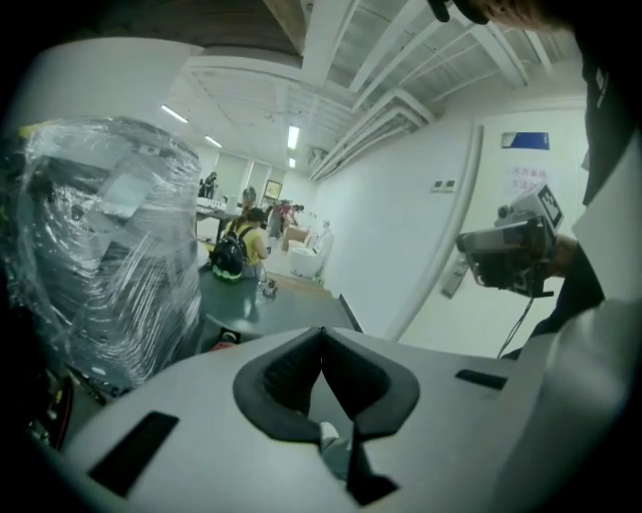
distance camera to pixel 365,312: 1.44 metres
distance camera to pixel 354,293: 1.73 metres
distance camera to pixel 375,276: 1.47 metres
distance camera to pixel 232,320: 1.06 metres
